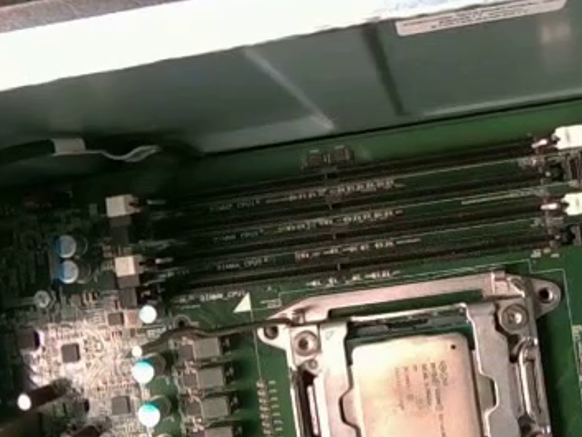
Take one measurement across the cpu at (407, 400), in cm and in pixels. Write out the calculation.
Physical span ~ 4.1 cm
Endpoints: (352, 407), (475, 393)
Span in pixels = sqrt((475 - 352)**2 + (407 - 393)**2) = 124 px
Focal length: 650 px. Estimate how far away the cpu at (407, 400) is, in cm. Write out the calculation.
Depth = focal length * physical span / span in pixels = 650 * 4.1 / 124 = 21.5 cm
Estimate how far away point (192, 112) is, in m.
0.180
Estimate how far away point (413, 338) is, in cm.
21.3
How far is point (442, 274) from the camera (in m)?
0.219
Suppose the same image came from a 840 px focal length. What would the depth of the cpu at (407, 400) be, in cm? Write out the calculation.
Depth = focal length * physical span / span in pixels = 840 * 4.1 / 124 = 27.8 cm
